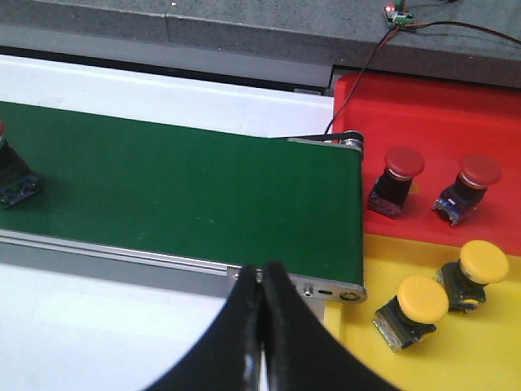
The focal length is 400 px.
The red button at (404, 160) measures 38 mm across.
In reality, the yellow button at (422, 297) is 37 mm wide.
